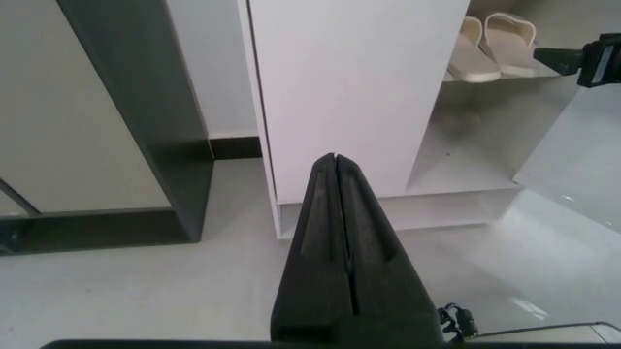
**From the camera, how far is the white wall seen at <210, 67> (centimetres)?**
Depth: 66.6 centimetres.

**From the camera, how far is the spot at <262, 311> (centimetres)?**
Depth: 58.7 centimetres.

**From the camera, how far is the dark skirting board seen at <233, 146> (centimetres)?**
Depth: 82.7 centimetres.

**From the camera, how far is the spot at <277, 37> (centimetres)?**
Depth: 37.0 centimetres.

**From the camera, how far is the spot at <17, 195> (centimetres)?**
Depth: 52.3 centimetres.

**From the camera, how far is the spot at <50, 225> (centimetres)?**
Depth: 67.0 centimetres.

